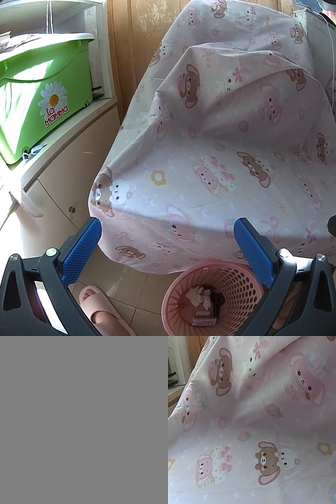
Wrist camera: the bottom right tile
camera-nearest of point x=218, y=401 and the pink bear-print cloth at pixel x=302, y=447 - The pink bear-print cloth at pixel x=302, y=447
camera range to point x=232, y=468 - 28.3 cm
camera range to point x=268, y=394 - 33.7 cm
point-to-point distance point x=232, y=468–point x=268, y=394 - 13.8 cm
